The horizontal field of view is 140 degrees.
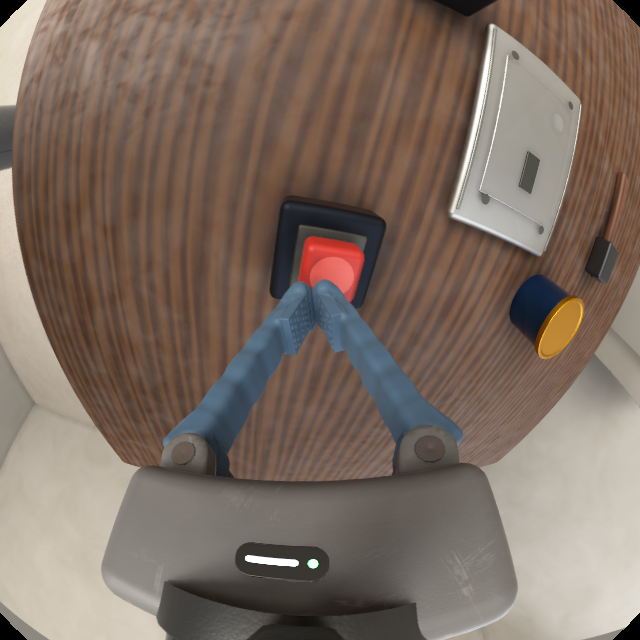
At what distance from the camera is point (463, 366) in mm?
381

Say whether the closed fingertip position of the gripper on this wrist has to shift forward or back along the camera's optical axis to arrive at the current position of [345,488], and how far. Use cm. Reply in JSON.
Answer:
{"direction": "back", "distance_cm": 12.6}

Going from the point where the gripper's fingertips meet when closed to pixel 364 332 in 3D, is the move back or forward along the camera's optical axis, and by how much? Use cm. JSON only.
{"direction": "back", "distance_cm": 5.5}

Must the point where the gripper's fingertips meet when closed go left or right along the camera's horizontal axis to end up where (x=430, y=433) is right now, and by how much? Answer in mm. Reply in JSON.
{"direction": "right", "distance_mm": 37}

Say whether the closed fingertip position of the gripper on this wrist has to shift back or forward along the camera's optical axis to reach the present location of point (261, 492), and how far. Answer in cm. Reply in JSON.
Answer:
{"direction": "back", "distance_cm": 12.6}

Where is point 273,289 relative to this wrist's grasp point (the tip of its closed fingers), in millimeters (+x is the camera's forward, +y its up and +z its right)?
(48, 14, -37)

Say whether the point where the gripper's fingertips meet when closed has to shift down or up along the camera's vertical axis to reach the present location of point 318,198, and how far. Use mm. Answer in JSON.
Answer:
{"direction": "up", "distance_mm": 102}

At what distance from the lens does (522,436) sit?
643 mm

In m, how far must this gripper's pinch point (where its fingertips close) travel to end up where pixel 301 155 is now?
0.14

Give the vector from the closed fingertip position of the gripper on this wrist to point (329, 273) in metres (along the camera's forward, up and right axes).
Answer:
(0.008, 0.020, 0.010)

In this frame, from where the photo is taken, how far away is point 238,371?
0.350ft

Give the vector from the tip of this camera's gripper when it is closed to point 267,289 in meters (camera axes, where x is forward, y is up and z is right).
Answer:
(0.101, 0.020, -0.053)

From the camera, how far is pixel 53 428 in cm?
146.5

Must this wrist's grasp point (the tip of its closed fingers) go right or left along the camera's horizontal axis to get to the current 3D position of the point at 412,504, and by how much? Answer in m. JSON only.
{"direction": "right", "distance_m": 0.023}

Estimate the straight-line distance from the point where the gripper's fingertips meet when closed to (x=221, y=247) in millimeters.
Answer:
134

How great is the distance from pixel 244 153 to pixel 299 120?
0.06 meters

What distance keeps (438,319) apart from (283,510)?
0.32 meters

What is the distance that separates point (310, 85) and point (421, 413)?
0.26 m

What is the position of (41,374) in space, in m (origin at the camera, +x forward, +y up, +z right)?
(1.317, -0.480, -2.450)

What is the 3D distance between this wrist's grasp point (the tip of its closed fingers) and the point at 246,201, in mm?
128
